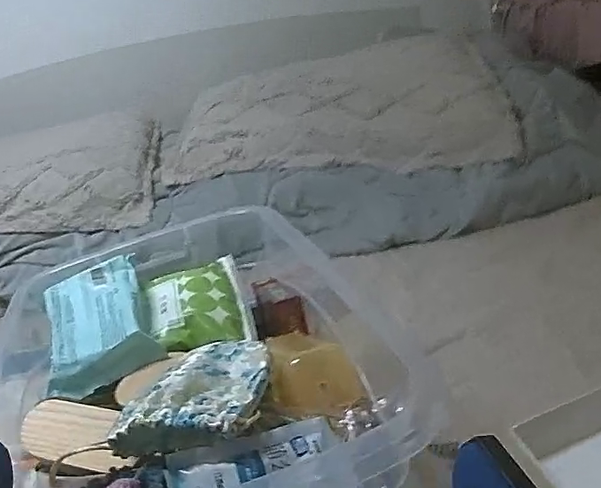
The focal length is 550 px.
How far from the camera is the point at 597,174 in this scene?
926 millimetres

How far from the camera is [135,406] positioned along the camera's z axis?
285 mm

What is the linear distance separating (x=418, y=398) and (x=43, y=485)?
23.0cm

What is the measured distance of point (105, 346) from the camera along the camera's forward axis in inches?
15.41

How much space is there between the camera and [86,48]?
3.913 feet

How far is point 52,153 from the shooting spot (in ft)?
3.08

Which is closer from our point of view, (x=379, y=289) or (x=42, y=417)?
(x=42, y=417)

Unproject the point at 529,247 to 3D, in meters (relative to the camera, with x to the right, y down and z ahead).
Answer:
(0.364, 0.001, 0.814)

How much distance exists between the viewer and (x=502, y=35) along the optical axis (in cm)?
124.6

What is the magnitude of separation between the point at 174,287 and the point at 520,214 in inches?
26.26

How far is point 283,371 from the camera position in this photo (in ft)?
1.11

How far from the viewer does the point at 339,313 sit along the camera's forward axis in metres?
0.35

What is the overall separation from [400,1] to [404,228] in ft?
2.48

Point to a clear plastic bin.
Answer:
(408, 385)

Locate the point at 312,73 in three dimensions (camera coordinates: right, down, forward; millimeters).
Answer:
(29, -348, 1087)

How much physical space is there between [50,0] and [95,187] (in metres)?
0.59

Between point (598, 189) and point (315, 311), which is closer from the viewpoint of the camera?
point (315, 311)

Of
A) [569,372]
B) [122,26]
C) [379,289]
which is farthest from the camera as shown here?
[122,26]
